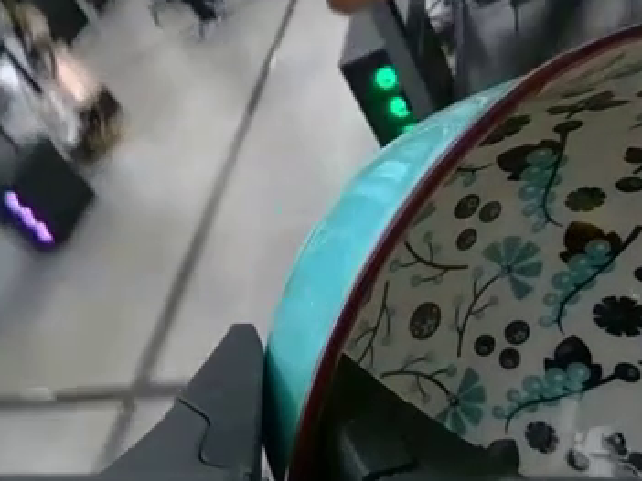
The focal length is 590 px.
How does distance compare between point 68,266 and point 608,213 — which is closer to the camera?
point 608,213

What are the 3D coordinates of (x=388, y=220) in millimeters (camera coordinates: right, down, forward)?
(8, -3, 79)

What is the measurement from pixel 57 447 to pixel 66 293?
1004 millimetres

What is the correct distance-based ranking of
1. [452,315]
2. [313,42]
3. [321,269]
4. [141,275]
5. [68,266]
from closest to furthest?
[321,269] → [452,315] → [141,275] → [68,266] → [313,42]

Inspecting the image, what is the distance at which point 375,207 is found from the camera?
8.5 cm

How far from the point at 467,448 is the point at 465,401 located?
0.087m

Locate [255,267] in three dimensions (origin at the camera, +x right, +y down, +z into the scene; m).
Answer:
(-0.273, 0.111, 2.383)

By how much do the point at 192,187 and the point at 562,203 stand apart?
10.136ft

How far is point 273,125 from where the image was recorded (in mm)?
3167

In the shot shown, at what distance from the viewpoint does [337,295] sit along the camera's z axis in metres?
0.079

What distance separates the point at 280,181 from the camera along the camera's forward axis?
273.5 centimetres

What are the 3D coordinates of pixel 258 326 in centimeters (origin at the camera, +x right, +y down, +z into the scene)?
(-23.1, 31.2, 213.4)

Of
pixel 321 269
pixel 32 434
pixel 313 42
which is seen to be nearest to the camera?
pixel 321 269

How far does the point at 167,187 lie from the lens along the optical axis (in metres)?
3.275

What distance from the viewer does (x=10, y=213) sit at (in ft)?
10.545

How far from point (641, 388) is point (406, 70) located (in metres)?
1.627

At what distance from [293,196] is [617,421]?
2.477 m

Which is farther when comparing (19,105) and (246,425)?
(19,105)

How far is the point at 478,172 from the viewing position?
0.434 ft

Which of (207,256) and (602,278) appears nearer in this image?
(602,278)

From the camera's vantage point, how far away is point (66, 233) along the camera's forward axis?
11.196 ft

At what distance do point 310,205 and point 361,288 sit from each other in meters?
2.434

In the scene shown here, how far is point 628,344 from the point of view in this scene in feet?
0.509
